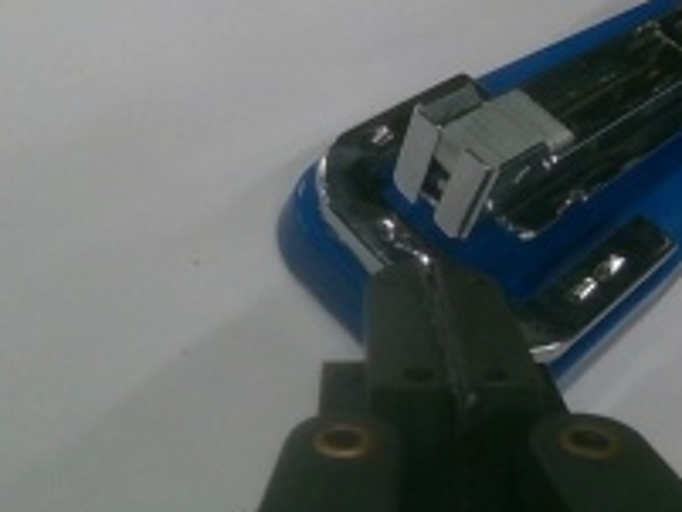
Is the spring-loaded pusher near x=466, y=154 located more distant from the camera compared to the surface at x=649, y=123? nope
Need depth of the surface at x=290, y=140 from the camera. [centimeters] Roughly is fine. 15 cm
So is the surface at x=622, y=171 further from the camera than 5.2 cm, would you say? yep
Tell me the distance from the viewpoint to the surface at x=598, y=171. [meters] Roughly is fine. 0.12 m
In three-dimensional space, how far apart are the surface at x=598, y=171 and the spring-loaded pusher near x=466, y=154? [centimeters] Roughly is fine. 3 cm
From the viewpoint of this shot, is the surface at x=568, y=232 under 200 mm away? yep
